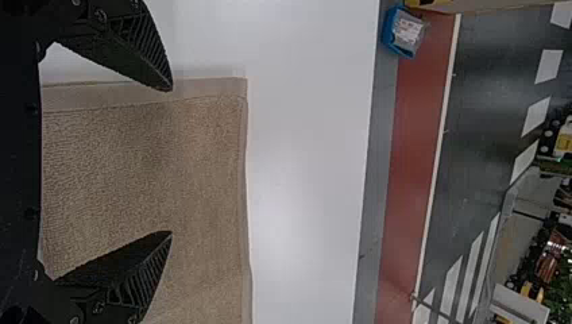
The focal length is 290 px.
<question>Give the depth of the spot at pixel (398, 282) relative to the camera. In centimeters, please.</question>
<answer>Depth: 286.7 centimeters.</answer>
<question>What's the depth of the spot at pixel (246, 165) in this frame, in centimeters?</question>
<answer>Its depth is about 29.8 centimeters.</answer>
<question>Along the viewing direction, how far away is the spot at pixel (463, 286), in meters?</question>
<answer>Looks like 4.755 meters.</answer>
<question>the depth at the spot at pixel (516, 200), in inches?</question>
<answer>Depth: 229.0 inches.</answer>
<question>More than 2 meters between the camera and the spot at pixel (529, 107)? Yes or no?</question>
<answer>yes</answer>
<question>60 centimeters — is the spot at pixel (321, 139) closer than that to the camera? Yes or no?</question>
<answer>yes</answer>
